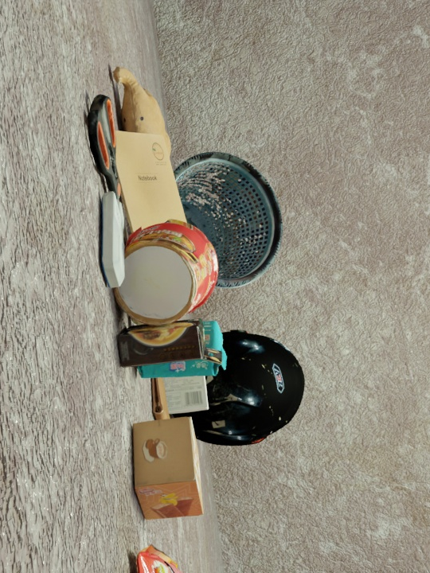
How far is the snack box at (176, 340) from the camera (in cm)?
95.2
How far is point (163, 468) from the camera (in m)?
0.898
